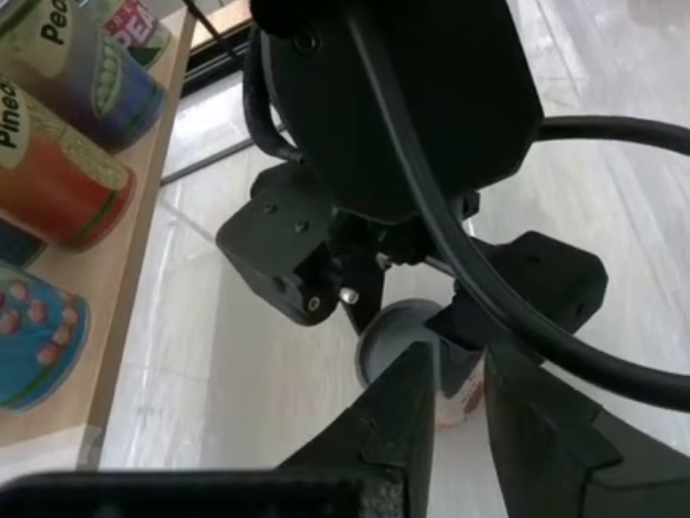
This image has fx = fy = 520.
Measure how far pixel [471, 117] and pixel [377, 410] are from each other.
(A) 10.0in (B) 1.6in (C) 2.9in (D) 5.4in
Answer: (C) 2.9in
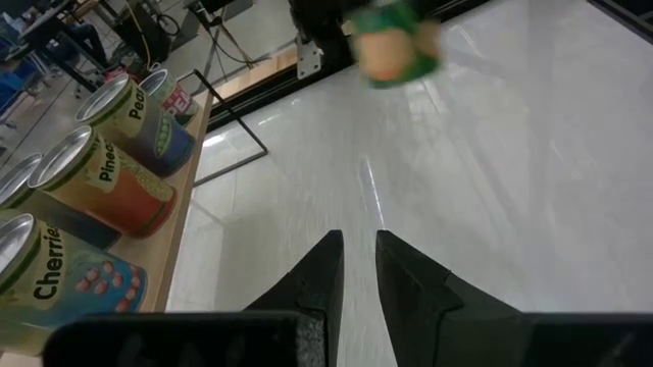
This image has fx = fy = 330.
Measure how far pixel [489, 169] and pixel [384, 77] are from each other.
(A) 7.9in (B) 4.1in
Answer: (A) 7.9in
